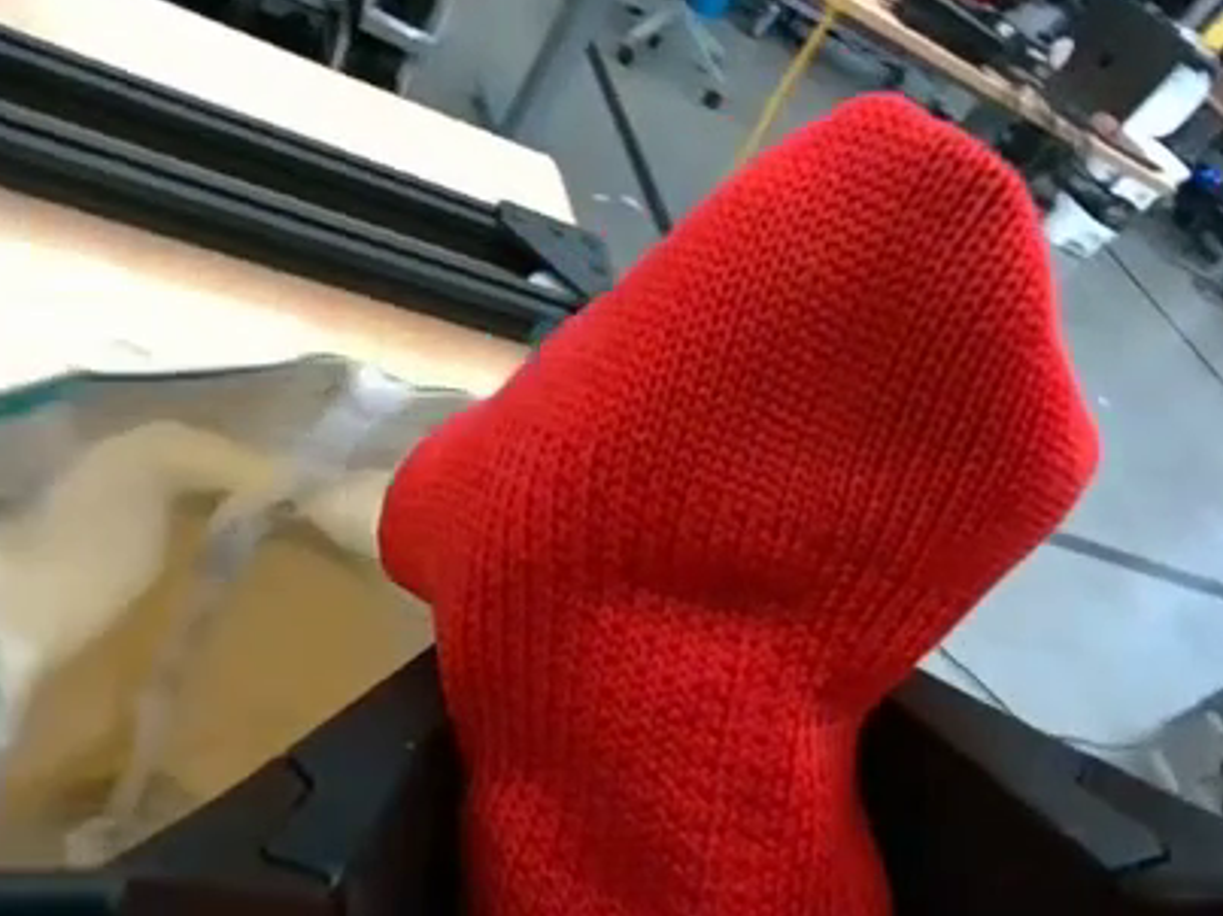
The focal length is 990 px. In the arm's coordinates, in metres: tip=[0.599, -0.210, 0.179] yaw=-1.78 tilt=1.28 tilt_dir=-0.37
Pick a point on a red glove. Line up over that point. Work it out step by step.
Red glove: pixel (711, 523)
Where the gripper would land: (639, 671)
Error right in the image ≈ -0.015 m (as if seen from straight overhead; perspective puts the point's pixel right of the landing spot)
Error up in the image ≈ -0.015 m (as if seen from straight overhead; perspective puts the point's pixel above the landing spot)
Image right, in the arm's axes = (cos(yaw), sin(yaw)) = (cos(-1.78), sin(-1.78)) = (-0.208, -0.978)
Image up, in the arm's axes = (-sin(yaw), cos(yaw)) = (0.978, -0.208)
Move = error right × image right + error up × image up = -0.015 × (-0.208, -0.978) + (-0.015) × (0.978, -0.208) = (-0.012, 0.018) m
New position = tip + move = (0.599, -0.210) + (-0.012, 0.018) = (0.587, -0.192) m
Distance to move = √((-0.012)² + 0.018²) = 0.022 m
Lined up to begin with (within 0.02 m)? 0.022 ≥ 0.02, so no
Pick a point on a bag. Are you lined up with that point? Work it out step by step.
Bag: pixel (77, 508)
Where the gripper would land: (639, 671)
Error right in the image ≈ -0.064 m
Error up in the image ≈ 0.024 m
Image right, in the arm's axes = (cos(yaw), sin(yaw)) = (cos(-1.78), sin(-1.78)) = (-0.208, -0.978)
Image up, in the arm's axes = (-sin(yaw), cos(yaw)) = (0.978, -0.208)
Move = error right × image right + error up × image up = -0.064 × (-0.208, -0.978) + 0.024 × (0.978, -0.208) = (0.037, 0.058) m
New position = tip + move = (0.599, -0.210) + (0.037, 0.058) = (0.636, -0.152) m
Distance to move = √(0.037² + 0.058²) = 0.069 m
Lined up (within 0.02 m)? 0.069 ≥ 0.02, so no
